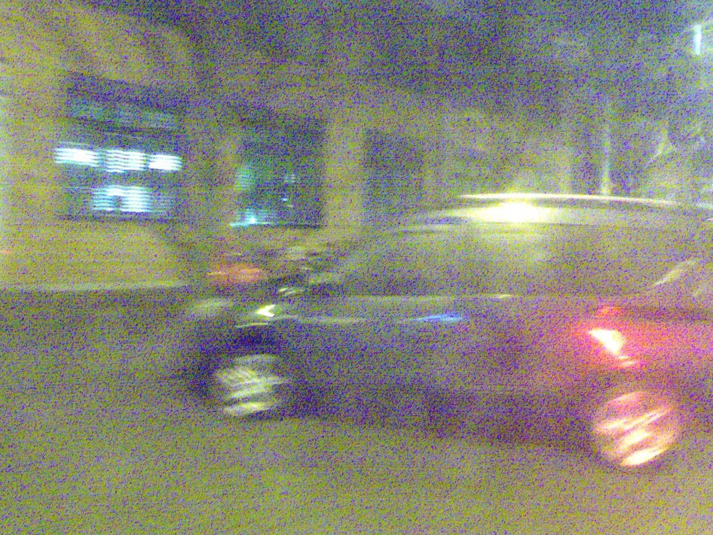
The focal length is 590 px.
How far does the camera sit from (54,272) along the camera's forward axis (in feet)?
34.0

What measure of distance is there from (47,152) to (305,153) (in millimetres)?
5682

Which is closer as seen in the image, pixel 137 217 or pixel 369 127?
pixel 137 217

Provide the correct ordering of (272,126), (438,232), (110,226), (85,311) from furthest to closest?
(272,126) → (110,226) → (85,311) → (438,232)

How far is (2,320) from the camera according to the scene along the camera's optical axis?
296 inches

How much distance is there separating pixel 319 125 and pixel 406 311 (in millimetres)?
10399

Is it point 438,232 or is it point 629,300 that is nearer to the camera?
point 629,300

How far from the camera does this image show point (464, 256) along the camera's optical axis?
4336 millimetres

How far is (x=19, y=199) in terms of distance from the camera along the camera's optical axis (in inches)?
391

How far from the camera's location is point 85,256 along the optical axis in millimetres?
10691

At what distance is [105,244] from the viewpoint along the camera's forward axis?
35.8 feet

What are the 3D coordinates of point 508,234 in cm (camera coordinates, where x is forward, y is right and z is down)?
(436, 111, -23)

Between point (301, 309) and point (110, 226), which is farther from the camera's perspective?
point (110, 226)

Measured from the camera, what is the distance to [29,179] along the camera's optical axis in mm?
10002

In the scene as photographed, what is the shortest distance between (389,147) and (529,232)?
1205cm

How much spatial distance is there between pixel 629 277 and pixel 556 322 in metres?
0.57

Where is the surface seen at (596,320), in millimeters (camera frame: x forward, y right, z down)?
(4112, 1645, 350)

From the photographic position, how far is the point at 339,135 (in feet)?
47.7

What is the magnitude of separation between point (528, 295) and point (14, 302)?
7727mm

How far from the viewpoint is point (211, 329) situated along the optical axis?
4765 mm

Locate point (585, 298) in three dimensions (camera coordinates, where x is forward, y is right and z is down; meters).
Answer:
(4.16, 1.59, 0.21)

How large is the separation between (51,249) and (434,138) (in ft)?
34.5

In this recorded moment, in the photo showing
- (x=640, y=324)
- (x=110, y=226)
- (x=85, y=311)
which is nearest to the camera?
(x=640, y=324)
